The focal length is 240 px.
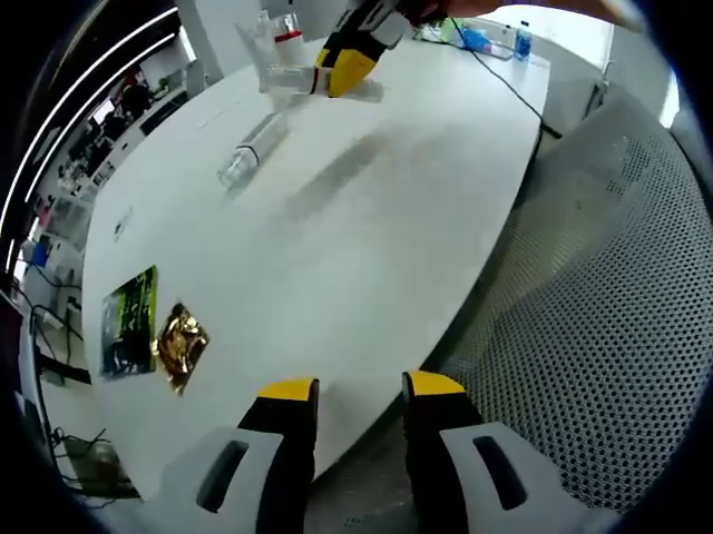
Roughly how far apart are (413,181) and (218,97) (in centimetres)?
70.4

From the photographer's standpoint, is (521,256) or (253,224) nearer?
(521,256)

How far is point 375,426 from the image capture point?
0.384 ft

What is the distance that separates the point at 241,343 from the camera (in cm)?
14.9

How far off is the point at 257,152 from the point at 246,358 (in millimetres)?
212

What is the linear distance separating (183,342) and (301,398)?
0.146 metres

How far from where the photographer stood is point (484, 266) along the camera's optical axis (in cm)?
15.6

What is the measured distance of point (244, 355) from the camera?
0.144 metres

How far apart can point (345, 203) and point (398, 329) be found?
111 millimetres

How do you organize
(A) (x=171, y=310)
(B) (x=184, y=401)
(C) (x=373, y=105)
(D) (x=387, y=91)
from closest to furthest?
(B) (x=184, y=401) → (A) (x=171, y=310) → (C) (x=373, y=105) → (D) (x=387, y=91)

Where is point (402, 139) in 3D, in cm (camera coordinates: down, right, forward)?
(-13.8, 4.5, 22.8)

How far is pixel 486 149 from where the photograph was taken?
211 mm

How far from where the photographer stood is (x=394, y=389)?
126 millimetres

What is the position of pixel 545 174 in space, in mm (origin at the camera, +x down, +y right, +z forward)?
(-105, 208, 191)

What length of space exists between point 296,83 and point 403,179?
0.125 meters

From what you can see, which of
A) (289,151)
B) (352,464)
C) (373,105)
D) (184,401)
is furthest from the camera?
(373,105)

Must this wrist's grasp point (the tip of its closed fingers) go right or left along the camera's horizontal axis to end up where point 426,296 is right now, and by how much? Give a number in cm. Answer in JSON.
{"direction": "right", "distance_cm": 4.5}

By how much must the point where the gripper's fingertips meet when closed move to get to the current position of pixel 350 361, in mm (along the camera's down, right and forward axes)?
(7, -4, 13)

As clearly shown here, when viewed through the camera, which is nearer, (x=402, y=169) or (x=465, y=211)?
(x=465, y=211)

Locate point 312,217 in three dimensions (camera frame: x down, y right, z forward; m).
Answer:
(-0.041, -0.040, 0.190)

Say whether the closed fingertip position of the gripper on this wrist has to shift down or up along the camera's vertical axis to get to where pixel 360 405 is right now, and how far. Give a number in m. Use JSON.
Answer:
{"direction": "down", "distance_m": 0.032}

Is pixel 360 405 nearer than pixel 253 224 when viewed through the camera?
Yes

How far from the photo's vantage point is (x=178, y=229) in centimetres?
21.4

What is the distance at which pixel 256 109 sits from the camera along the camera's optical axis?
1.102ft

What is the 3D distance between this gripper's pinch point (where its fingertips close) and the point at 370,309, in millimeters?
36

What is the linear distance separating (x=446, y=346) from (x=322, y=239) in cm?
11.7

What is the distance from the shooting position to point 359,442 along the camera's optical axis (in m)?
0.113
